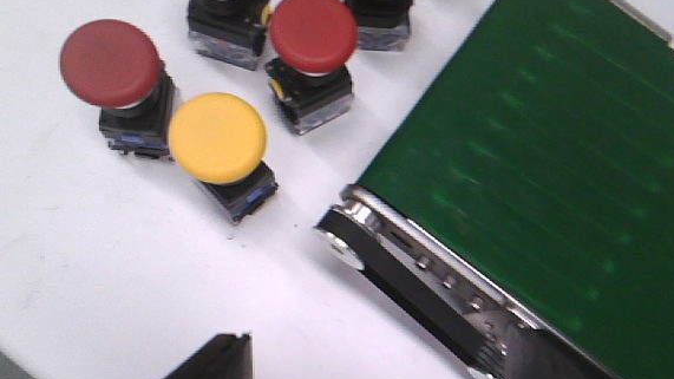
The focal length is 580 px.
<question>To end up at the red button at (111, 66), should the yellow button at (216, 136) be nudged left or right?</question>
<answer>left</answer>
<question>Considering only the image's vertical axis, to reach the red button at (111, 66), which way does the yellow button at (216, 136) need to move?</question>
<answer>up</answer>
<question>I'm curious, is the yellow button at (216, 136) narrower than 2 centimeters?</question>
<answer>no</answer>
